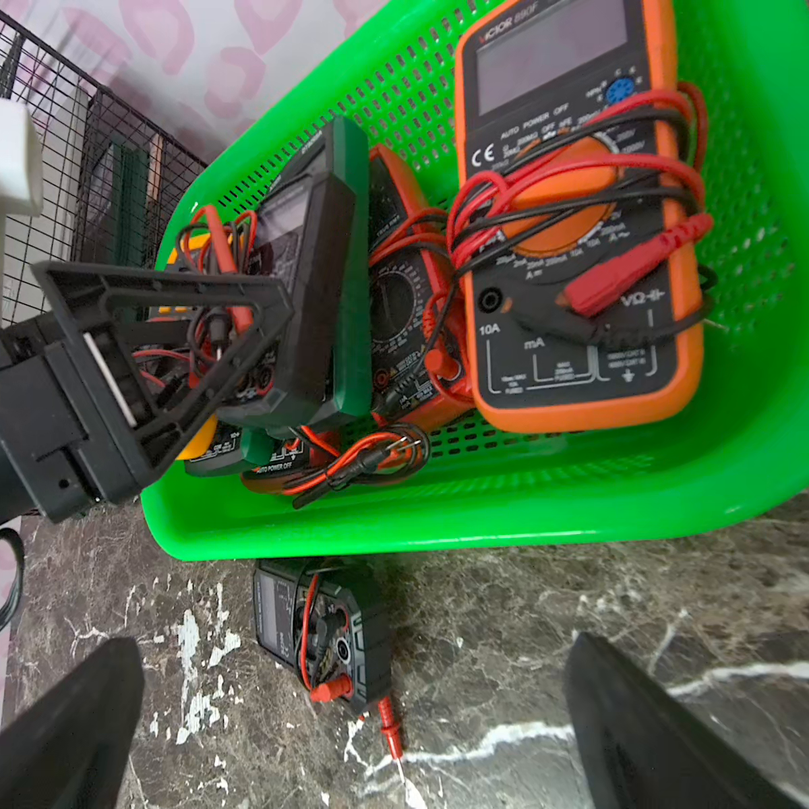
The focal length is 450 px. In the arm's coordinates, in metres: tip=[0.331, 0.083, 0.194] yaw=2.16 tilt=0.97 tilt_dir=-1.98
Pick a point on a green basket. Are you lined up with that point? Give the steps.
Green basket: at (481, 536)
Going straight down, the gripper lands at: (575, 603)
Gap right in the image ≈ -0.005 m
Gap up in the image ≈ 0.026 m
Image right, in the arm's axes = (cos(yaw), sin(yaw)) = (cos(2.16), sin(2.16)) = (-0.556, 0.831)
Image up, in the arm's axes = (-sin(yaw), cos(yaw)) = (-0.831, -0.556)
Move = gap right × image right + gap up × image up = -0.005 × (-0.556, 0.831) + 0.026 × (-0.831, -0.556) = (-0.019, -0.019) m
Target = tip + move = (0.331, 0.083) + (-0.019, -0.019) = (0.312, 0.064) m
Distance to move = √((-0.019)² + (-0.019)²) = 0.027 m
Lined up (within 0.02 m)? 0.027 ≥ 0.02, so no
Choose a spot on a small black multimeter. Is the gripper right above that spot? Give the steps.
Small black multimeter: at (326, 633)
Going straight down, the gripper lands at: (575, 603)
Gap right in the image ≈ -0.113 m
Gap up in the image ≈ -0.017 m
Image right, in the arm's axes = (cos(yaw), sin(yaw)) = (cos(2.16), sin(2.16)) = (-0.556, 0.831)
Image up, in the arm's axes = (-sin(yaw), cos(yaw)) = (-0.831, -0.556)
Move = gap right × image right + gap up × image up = -0.113 × (-0.556, 0.831) + (-0.017) × (-0.831, -0.556) = (0.077, -0.084) m
Target = tip + move = (0.331, 0.083) + (0.077, -0.084) = (0.408, -0.001) m
Distance to move = √(0.077² + (-0.084)²) = 0.114 m
Lined up (within 0.02 m)? 0.114 ≥ 0.02, so no
